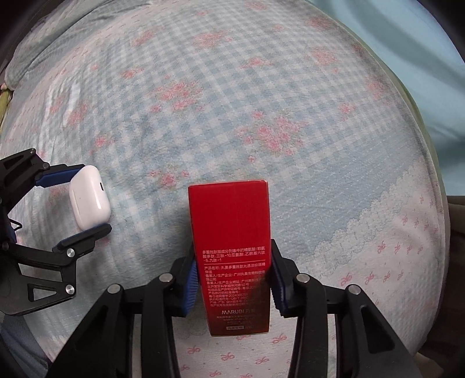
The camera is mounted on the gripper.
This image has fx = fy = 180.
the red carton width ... 0.04 meters.
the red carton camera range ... 0.09 meters.
